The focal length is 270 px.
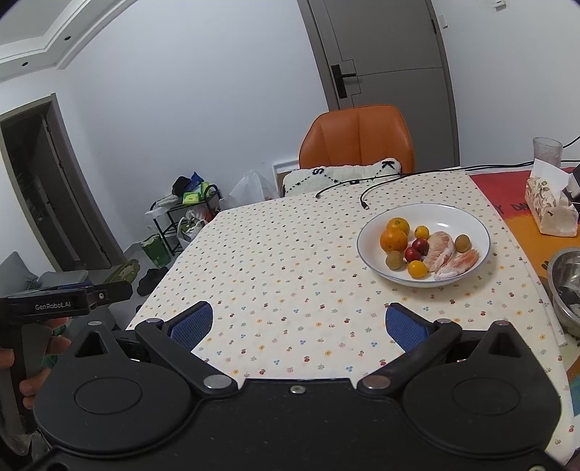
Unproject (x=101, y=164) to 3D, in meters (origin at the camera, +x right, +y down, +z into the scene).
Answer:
(-2.012, -0.768, 2.156)

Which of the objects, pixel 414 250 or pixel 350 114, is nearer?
pixel 414 250

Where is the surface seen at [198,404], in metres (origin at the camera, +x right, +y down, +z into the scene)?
(-0.022, 0.036, 0.048)

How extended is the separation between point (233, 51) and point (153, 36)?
762mm

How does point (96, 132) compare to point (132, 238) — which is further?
point (132, 238)

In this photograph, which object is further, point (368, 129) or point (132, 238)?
point (132, 238)

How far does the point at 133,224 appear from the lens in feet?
8.237

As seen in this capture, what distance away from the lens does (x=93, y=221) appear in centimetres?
229.2

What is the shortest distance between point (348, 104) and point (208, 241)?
146.4cm

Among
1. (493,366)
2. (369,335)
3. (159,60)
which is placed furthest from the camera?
(159,60)

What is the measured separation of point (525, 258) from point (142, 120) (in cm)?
253.1

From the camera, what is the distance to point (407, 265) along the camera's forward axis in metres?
0.381

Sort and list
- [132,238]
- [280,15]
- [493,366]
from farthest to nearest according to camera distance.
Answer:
[132,238] → [280,15] → [493,366]

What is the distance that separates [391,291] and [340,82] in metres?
1.658

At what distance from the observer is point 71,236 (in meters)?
2.467

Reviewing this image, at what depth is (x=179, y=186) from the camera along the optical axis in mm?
2021

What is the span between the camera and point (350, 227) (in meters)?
0.529

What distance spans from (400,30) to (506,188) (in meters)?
1.497

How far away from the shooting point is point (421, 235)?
407 millimetres

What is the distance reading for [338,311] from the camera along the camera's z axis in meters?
0.355

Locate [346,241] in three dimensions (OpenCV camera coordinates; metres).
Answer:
(0.087, 0.004, 0.490)

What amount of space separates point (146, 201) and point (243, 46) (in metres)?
1.676

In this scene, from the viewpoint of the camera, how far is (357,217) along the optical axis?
557 mm
